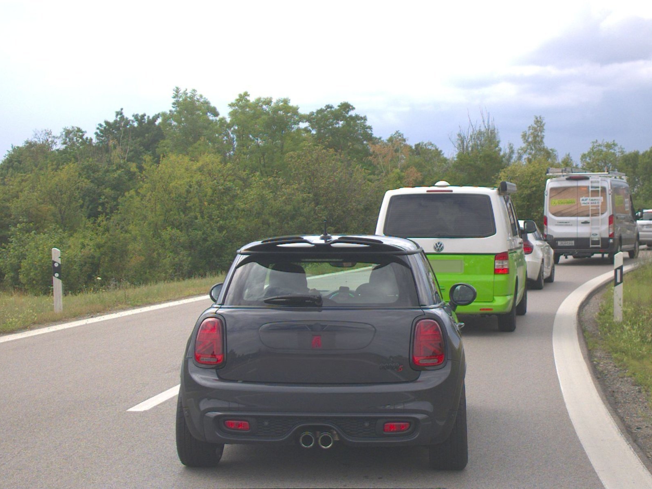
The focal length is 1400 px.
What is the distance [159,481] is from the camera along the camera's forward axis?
26.7 feet

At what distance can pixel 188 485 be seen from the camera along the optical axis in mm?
8011

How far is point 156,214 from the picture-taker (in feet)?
146

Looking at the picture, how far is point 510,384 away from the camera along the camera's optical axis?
42.4 ft

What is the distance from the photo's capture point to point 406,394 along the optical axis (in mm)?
7753

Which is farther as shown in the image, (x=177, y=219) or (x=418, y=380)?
(x=177, y=219)

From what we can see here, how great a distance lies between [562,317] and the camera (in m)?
21.1

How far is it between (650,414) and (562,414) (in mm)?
884

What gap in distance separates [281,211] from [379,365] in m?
40.9

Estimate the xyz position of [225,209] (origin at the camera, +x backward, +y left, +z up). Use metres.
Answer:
(-47.21, 3.42, 1.17)

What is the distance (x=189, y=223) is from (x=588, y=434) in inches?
1499

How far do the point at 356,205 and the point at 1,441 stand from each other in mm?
43914

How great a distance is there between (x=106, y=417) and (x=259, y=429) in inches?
126

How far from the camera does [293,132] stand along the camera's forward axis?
210 ft

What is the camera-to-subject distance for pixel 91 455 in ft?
29.8

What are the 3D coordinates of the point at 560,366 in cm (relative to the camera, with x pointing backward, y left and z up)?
(-1442, -242, -126)

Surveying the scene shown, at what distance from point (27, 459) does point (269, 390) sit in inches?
76.1

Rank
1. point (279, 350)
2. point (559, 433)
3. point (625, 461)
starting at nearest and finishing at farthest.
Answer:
point (279, 350) < point (625, 461) < point (559, 433)

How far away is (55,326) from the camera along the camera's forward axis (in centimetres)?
1990

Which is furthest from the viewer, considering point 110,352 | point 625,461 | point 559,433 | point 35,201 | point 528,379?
point 35,201

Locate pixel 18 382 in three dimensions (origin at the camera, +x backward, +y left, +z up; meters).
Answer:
(-13.07, 2.88, -1.28)

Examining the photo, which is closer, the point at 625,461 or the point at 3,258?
the point at 625,461

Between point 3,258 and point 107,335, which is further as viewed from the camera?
point 3,258
